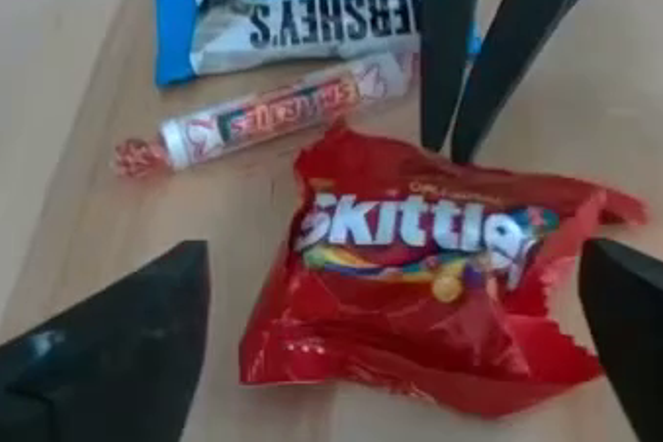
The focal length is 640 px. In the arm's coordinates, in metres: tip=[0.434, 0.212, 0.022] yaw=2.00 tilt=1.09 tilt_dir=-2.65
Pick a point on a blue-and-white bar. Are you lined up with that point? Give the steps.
Blue-and-white bar: at (298, 14)
Where the gripper would land if it went straight down: (414, 306)
Offset right in the picture ≈ -0.026 m
Offset up in the picture ≈ 0.089 m
Picture right, in the arm's axes = (cos(yaw), sin(yaw)) = (cos(2.00), sin(2.00)) = (-0.416, 0.909)
Picture up, in the arm's axes = (-sin(yaw), cos(yaw)) = (-0.909, -0.416)
Move = offset right × picture right + offset up × picture up = -0.026 × (-0.416, 0.909) + 0.089 × (-0.909, -0.416) = (-0.070, -0.061) m
Target = tip + move = (0.434, 0.212) + (-0.070, -0.061) = (0.364, 0.151) m
Distance to move = √((-0.070)² + (-0.061)²) = 0.093 m
Lined up (within 0.02 m)? 0.093 ≥ 0.02, so no
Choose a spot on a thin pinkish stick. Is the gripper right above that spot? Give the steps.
Thin pinkish stick: at (268, 122)
Where the gripper would land if it went straight down: (414, 306)
Offset right in the picture ≈ -0.033 m
Offset up in the picture ≈ 0.053 m
Picture right, in the arm's axes = (cos(yaw), sin(yaw)) = (cos(2.00), sin(2.00)) = (-0.416, 0.909)
Picture up, in the arm's axes = (-sin(yaw), cos(yaw)) = (-0.909, -0.416)
Move = offset right × picture right + offset up × picture up = -0.033 × (-0.416, 0.909) + 0.053 × (-0.909, -0.416) = (-0.034, -0.052) m
Target = tip + move = (0.434, 0.212) + (-0.034, -0.052) = (0.400, 0.160) m
Distance to move = √((-0.034)² + (-0.052)²) = 0.062 m
Lined up (within 0.02 m)? 0.062 ≥ 0.02, so no
